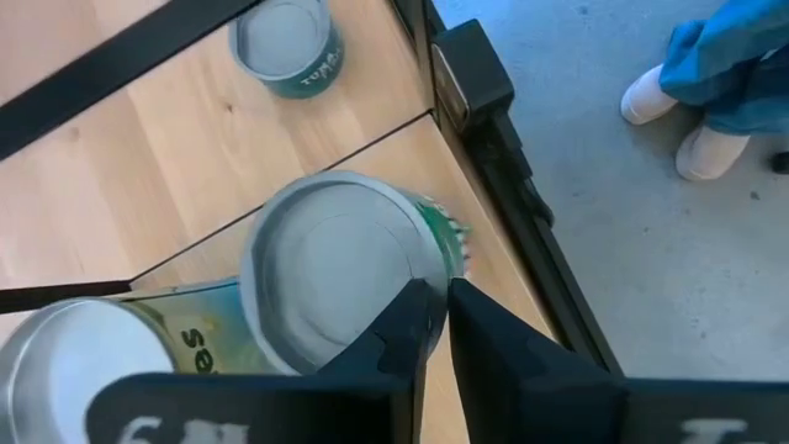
The left-right offset of the grey-topped can near column 339, row 265 with respect to the end effector is 2.7 centimeters left.
In the wrist view, the vertical jog that puts the tool tip in line with the grey-topped can near column 339, row 265 is 0.4 centimeters up.
